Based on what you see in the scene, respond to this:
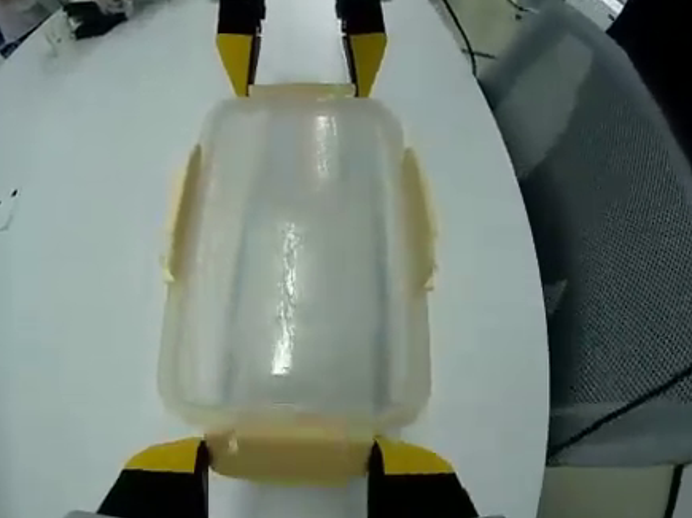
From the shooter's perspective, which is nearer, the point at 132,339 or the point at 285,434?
the point at 285,434

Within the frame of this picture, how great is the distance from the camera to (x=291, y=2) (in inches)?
17.84

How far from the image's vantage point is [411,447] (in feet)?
0.32

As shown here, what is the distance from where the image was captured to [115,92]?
34.1 cm

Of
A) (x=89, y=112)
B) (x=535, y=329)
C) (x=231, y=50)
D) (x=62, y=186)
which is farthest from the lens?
(x=89, y=112)

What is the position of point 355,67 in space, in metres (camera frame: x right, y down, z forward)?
(0.009, -0.108, 0.169)

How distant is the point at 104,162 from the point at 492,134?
424mm

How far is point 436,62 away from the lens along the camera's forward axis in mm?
384

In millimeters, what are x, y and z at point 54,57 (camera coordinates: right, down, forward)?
(-600, -473, 426)

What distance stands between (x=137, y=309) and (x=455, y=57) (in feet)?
1.60

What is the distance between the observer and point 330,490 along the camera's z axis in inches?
7.27

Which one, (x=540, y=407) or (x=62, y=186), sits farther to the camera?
(x=62, y=186)

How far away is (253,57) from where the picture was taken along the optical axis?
0.529 feet

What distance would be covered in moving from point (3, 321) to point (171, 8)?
24.76 inches

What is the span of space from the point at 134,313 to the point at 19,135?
43.5 centimetres

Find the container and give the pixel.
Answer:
(296,275)

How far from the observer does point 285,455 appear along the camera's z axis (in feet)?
0.34

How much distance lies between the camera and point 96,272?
9.23 inches
